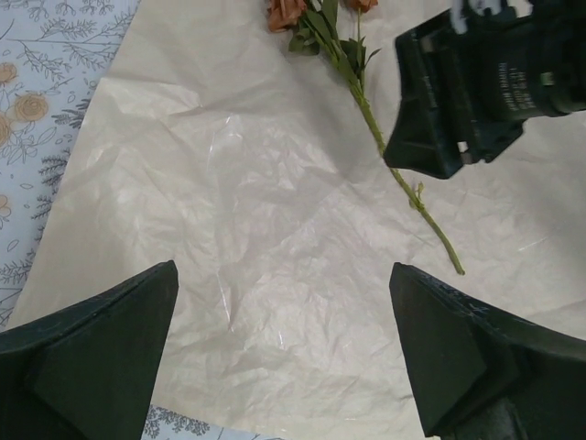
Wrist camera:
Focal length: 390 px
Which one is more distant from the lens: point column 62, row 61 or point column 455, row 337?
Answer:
point column 62, row 61
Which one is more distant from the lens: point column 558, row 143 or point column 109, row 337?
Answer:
point column 558, row 143
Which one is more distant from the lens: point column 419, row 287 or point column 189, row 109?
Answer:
point column 189, row 109
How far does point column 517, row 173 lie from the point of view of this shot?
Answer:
about 16.9 inches
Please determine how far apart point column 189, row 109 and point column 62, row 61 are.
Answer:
about 4.9 inches
